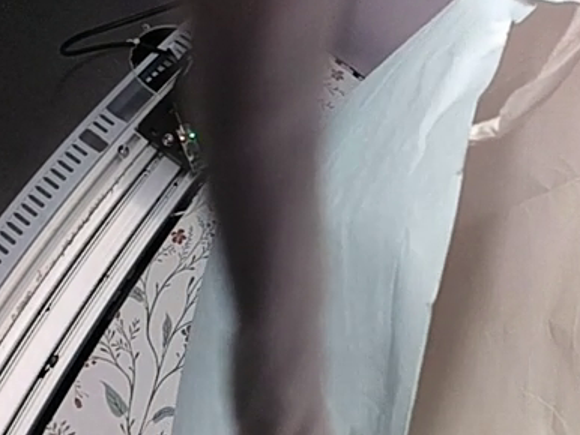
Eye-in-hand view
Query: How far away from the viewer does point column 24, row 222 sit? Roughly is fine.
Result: I'd estimate 17 in.
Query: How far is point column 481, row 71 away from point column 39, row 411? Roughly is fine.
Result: Estimated: 17 in.
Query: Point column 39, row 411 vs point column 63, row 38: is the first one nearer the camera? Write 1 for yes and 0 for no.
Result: 1
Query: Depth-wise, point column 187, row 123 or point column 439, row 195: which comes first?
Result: Point column 439, row 195 is closer to the camera.
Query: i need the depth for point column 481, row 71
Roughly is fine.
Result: Around 4 in.
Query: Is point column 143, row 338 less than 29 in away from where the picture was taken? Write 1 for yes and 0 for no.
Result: 1
